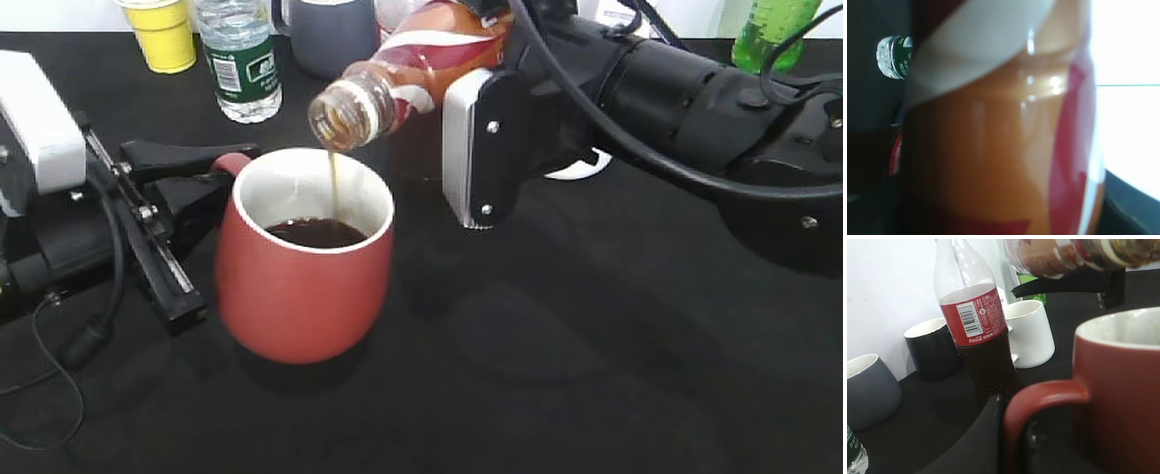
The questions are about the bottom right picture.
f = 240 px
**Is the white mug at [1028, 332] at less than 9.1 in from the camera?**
no

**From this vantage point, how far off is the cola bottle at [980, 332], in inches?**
9 in

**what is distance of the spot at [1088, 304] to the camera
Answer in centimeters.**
55 cm

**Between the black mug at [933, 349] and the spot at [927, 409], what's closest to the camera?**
the spot at [927, 409]

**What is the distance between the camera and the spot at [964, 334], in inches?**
9 in

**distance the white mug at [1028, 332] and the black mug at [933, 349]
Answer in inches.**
7 in

